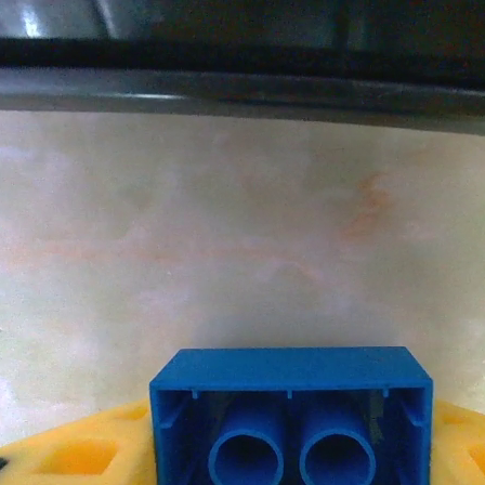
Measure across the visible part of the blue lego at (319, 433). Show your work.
True size ≈ 4.7 cm
Edges: (154, 433), (430, 433)
Apparent size = 430 - 154 = 276 px
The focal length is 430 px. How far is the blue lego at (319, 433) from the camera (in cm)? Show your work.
Distance = focal length × true size / apparent size = 430 × 4.7 / 276 = 7.3 cm
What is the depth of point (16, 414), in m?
0.098
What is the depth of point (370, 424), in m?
0.091
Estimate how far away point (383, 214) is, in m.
0.090
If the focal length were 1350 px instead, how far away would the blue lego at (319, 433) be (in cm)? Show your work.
Distance = focal length × true size / apparent size = 1350 × 4.7 / 276 = 23.0 cm
